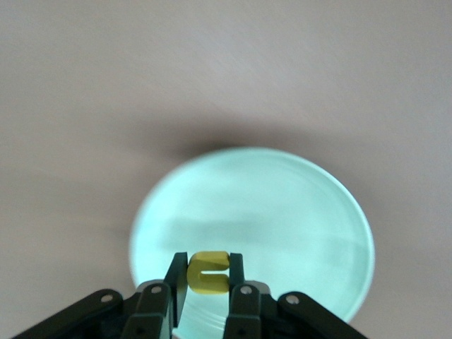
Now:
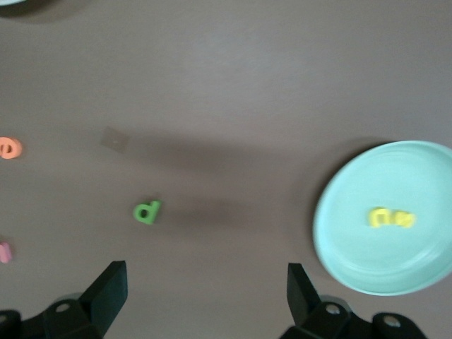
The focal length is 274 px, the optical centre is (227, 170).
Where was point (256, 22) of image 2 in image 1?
out of view
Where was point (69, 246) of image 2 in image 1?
out of view
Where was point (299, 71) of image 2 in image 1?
[100, 48]
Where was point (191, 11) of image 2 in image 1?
out of view
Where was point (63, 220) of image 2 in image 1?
out of view
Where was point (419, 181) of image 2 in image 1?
[293, 207]
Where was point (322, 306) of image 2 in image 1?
on the gripper
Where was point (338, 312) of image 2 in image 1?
on the gripper
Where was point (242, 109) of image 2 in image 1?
[32, 103]
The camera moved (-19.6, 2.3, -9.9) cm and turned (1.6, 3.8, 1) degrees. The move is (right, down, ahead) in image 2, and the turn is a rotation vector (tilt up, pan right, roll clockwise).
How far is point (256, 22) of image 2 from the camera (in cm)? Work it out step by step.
Same point in image 1: out of view, so can't triangulate
Estimated depth ≈ 29.4 cm
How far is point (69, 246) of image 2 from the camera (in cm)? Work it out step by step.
Same point in image 1: out of view, so can't triangulate
Estimated depth ≈ 34.7 cm
